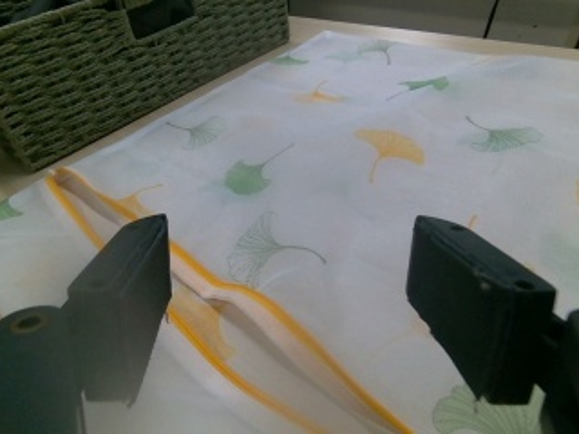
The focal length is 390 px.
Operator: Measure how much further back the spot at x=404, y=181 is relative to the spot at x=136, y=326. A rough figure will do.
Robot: 9 inches.
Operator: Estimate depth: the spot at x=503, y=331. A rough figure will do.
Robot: 3 inches.
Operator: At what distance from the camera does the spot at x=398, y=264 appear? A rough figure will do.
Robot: 9 inches.
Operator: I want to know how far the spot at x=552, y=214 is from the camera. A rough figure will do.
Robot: 10 inches.
